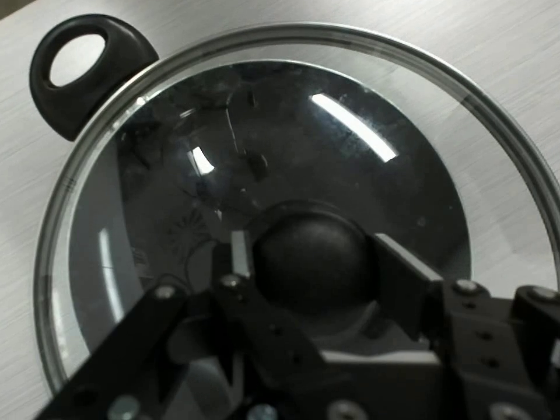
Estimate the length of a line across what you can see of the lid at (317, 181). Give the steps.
Physical span: about 24.8 cm
Endpoints: (43, 227), (532, 145)
Span in the image = sqrt((532 - 43)^2 + (227 - 145)^2) = 496 px
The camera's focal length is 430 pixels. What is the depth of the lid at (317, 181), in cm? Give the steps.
Distance from the camera = focal length * physical span / span in the image = 430 * 24.8 / 496 = 21.5 cm
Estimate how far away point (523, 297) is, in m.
0.116
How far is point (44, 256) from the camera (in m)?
0.220
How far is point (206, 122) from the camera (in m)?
0.225
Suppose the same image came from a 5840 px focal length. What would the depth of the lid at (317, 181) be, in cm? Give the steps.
Distance from the camera = focal length * physical span / span in the image = 5840 * 24.8 / 496 = 292.0 cm
